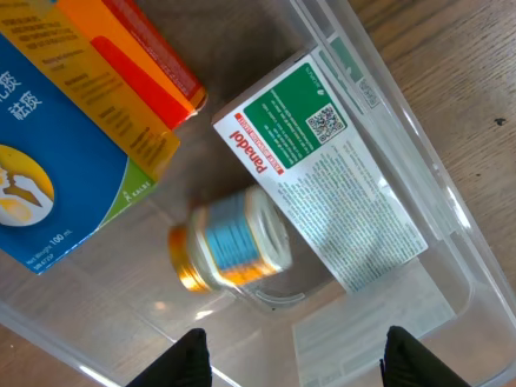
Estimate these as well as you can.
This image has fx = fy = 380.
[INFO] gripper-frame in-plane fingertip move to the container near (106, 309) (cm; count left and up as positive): (12.2, -8.9)
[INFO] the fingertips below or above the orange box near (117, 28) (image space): below
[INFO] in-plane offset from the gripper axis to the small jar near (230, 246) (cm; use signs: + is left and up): (3.3, -2.5)
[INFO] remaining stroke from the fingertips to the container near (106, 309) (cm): 11.8
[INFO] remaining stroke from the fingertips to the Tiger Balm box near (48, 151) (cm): 3.3
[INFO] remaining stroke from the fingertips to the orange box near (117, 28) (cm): 8.0
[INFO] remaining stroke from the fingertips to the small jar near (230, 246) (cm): 9.0
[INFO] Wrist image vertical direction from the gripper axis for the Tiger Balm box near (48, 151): up
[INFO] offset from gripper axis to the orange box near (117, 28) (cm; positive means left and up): (6.5, 7.2)
